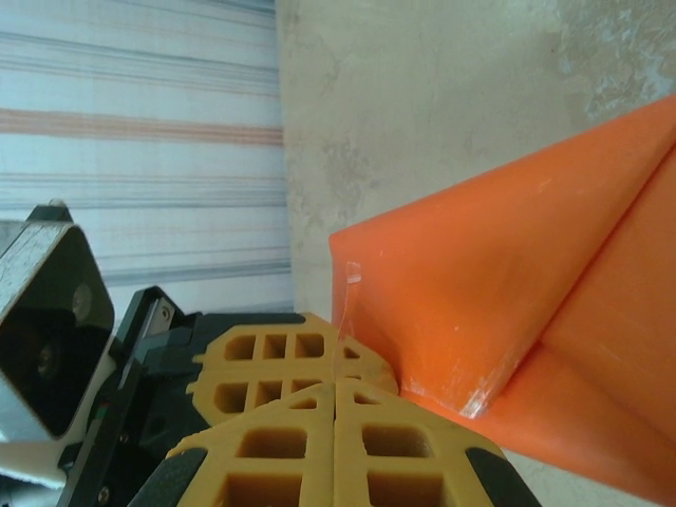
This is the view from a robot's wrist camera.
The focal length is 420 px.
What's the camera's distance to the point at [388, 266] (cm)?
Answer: 14.5 cm
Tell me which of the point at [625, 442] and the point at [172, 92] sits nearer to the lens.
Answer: the point at [625, 442]
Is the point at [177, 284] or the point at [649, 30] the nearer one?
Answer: the point at [649, 30]
